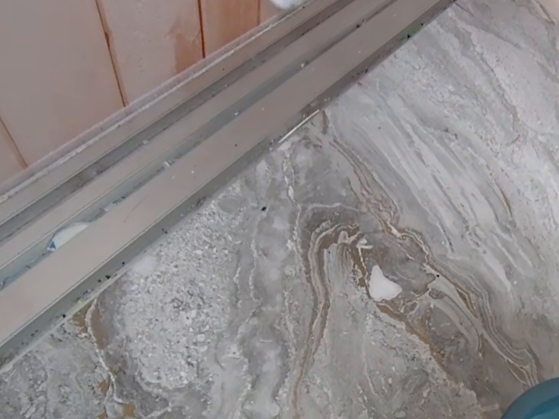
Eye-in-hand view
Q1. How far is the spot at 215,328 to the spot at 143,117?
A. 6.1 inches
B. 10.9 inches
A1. A. 6.1 inches

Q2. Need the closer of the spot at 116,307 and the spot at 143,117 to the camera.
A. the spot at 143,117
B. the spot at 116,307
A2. B. the spot at 116,307

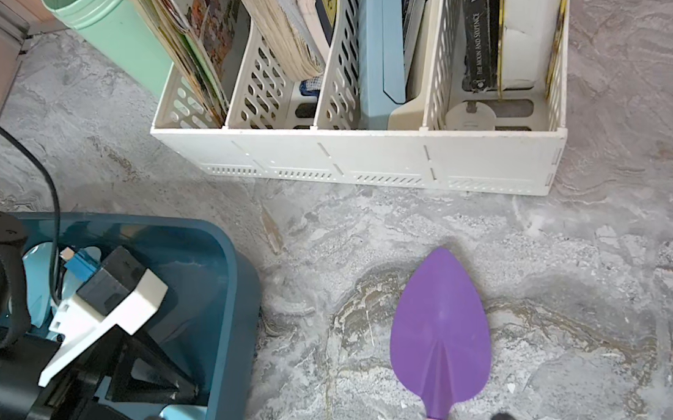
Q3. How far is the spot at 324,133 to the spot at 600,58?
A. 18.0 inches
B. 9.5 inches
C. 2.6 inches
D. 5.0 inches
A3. B. 9.5 inches

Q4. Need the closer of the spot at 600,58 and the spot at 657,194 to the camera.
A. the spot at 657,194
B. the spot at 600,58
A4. A. the spot at 657,194

